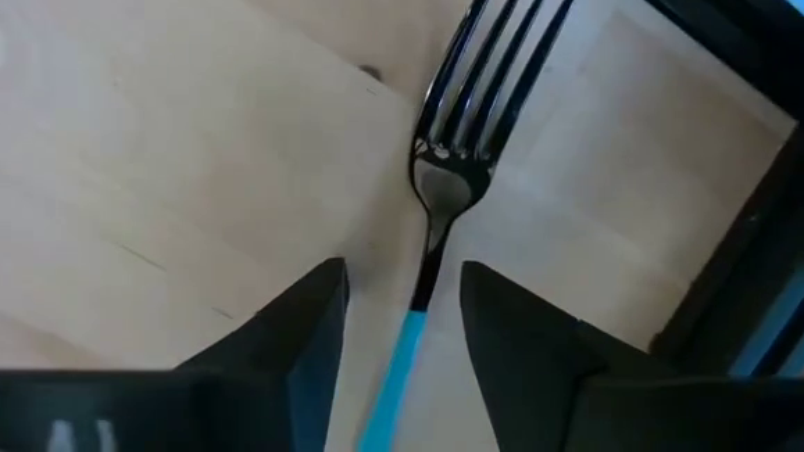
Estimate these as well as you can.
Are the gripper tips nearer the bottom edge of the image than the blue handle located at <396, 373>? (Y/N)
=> N.
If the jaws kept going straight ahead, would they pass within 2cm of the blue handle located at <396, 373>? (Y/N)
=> N.
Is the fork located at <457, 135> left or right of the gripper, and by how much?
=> Right by 1.2cm.
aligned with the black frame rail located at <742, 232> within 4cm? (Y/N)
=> N.
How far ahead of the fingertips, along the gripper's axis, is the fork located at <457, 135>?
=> 1.9cm.
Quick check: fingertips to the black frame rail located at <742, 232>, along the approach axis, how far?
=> 1.9cm.
